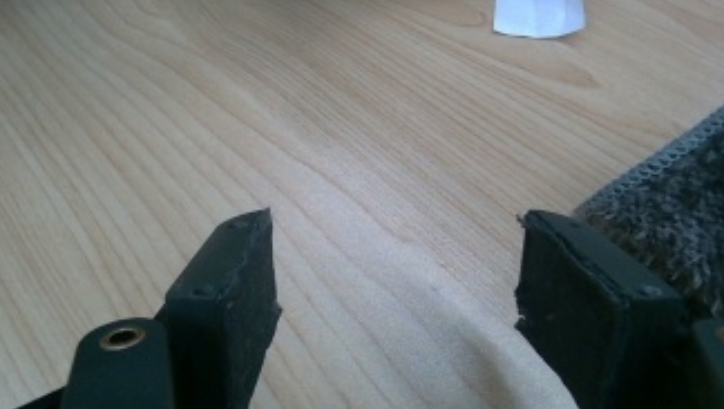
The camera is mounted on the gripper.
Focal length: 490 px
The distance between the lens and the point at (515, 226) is 149mm.
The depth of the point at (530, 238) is 91mm.
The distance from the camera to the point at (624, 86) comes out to 176mm.
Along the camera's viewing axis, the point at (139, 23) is 217mm out.
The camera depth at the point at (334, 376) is 130mm.
